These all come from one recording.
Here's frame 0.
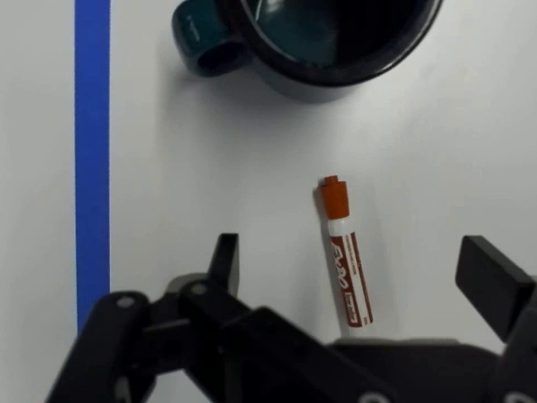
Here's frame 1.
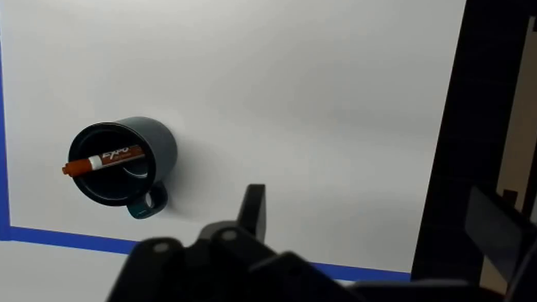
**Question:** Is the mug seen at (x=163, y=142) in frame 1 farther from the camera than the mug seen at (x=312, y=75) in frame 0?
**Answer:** Yes.

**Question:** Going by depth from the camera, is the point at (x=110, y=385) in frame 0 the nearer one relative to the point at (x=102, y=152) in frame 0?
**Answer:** Yes.

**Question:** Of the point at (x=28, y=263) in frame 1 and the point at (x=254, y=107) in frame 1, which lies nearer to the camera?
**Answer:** point at (x=254, y=107) in frame 1

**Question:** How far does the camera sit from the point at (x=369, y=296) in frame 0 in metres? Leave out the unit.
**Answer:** 0.293

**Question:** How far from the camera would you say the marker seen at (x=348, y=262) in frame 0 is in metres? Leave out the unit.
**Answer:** 0.281

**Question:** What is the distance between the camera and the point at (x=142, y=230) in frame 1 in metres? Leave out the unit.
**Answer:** 0.580

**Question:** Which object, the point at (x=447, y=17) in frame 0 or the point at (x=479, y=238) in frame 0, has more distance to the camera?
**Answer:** point at (x=447, y=17) in frame 0

